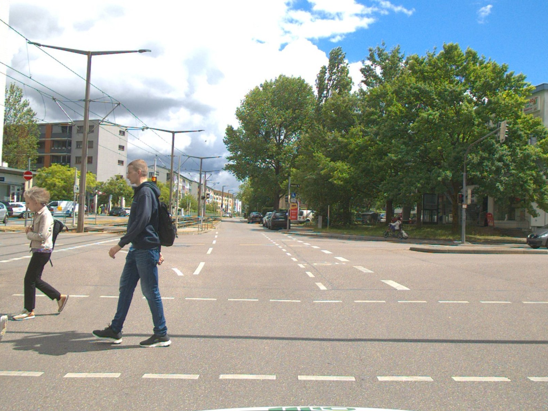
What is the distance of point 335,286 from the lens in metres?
10.9

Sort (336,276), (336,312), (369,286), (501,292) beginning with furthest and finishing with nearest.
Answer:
(336,276) > (369,286) > (501,292) > (336,312)

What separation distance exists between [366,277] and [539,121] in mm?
29161

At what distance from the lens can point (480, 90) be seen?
114 ft

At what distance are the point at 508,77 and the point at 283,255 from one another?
2263 cm

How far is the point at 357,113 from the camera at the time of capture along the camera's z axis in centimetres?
4637

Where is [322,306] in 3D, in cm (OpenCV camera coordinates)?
(75, 149, 855)

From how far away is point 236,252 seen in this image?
1904 cm

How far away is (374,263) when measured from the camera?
1566 centimetres

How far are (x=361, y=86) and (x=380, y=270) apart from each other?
4116 cm

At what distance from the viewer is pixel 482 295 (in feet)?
31.7

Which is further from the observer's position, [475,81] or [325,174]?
[325,174]

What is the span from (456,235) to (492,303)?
89.7 feet

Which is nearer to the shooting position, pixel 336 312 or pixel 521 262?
pixel 336 312

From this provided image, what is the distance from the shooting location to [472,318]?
769 centimetres

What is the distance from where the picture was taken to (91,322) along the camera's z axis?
283 inches

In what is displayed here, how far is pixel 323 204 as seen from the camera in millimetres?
47353

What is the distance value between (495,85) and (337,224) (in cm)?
1795

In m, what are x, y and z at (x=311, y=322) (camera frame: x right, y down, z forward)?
(0.50, 1.49, 7.41)

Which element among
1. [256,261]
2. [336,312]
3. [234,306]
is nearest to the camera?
[336,312]

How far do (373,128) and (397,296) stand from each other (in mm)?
34959

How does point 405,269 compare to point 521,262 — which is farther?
point 521,262

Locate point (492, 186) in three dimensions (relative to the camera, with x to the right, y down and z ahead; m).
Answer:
(13.10, -1.10, 32.99)
